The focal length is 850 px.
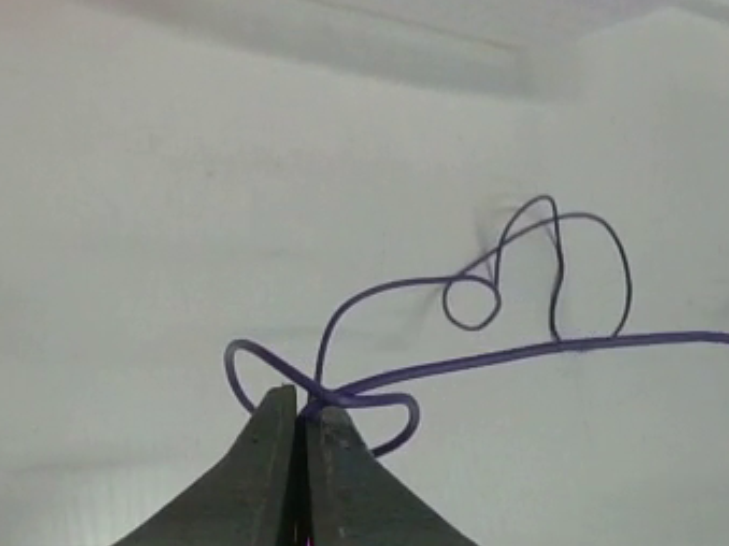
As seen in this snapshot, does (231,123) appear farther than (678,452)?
No

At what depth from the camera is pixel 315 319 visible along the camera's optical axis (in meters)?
0.32

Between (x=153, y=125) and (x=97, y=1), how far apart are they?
0.175ft

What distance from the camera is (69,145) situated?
11.37 inches

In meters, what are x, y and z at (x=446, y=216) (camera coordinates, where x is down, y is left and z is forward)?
(-0.024, -0.035, 0.368)

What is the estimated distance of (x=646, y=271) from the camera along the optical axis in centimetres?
42.4

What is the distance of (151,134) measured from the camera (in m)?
0.31

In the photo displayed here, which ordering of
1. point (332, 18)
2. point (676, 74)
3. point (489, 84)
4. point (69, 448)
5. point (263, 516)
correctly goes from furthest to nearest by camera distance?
point (676, 74), point (489, 84), point (332, 18), point (69, 448), point (263, 516)

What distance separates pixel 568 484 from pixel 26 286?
22.8 cm

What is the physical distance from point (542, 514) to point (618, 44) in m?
0.27

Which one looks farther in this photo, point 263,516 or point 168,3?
point 168,3

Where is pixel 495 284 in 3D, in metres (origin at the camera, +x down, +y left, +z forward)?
(0.005, -0.056, 0.370)

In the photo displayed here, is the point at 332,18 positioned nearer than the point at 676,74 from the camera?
Yes

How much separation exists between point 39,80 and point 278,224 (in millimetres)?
99

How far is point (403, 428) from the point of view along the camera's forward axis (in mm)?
321

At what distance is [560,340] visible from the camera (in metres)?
0.38

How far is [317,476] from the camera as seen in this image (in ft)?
0.33

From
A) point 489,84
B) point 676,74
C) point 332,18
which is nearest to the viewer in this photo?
point 332,18

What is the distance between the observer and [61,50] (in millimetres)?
300

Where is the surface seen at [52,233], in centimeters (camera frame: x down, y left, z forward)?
(-1.3, 10.4, 27.5)

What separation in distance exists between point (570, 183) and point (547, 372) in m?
0.10

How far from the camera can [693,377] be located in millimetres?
415

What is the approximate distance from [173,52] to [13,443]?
0.526 ft
